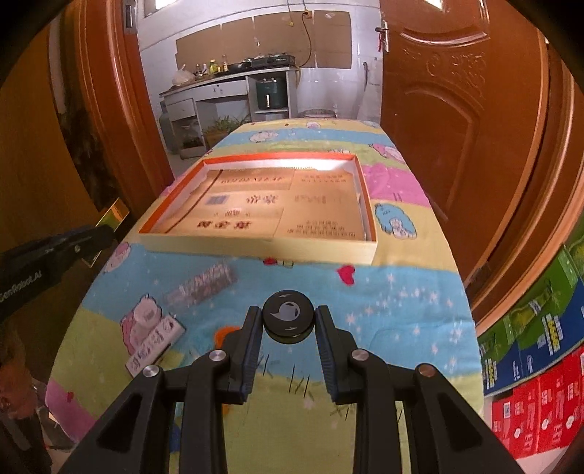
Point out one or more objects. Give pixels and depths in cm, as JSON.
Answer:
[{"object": "orange-rimmed tray", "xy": [255, 252], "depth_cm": 24.3}, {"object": "bench", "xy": [420, 303], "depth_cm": 19.4}, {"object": "Hello Kitty box", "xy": [154, 345], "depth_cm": 17.3}, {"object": "silvery packet", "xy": [202, 283], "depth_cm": 21.0}, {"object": "black cap", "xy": [288, 315], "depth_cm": 11.8}]

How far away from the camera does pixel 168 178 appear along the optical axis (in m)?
0.427

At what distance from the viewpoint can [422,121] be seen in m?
0.615

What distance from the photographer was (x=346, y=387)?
0.062m

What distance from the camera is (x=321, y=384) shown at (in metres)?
0.154

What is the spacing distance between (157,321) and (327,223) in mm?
228

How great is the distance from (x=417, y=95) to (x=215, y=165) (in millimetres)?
776

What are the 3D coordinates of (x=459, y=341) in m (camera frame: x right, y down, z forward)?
(0.164, 0.084, 0.158)

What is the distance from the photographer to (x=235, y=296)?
0.713 feet

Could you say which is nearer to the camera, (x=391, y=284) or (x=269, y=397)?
(x=269, y=397)

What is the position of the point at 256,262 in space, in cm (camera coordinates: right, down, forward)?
(-3.7, 1.0, 24.6)

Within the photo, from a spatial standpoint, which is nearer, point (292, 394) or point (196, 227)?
point (292, 394)

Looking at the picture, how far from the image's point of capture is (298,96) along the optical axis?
177.2 cm

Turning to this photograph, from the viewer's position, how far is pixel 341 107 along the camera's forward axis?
1.793 meters

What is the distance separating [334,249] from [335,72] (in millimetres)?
2200

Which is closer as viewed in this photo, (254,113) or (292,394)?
(292,394)

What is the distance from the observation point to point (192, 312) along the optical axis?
0.208 m

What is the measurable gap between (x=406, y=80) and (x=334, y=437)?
41.90 inches
